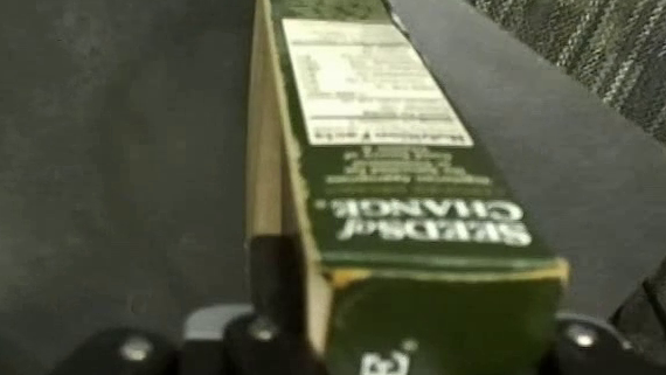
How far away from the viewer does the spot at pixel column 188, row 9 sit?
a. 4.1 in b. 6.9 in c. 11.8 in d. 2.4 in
c
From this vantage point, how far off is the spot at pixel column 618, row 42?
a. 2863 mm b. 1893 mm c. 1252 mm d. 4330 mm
c
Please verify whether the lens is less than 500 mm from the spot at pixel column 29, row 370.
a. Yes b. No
a
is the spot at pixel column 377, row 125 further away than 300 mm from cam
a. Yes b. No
b
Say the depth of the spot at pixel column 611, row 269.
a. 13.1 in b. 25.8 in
a
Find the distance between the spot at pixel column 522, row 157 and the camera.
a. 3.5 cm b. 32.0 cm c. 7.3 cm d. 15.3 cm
b
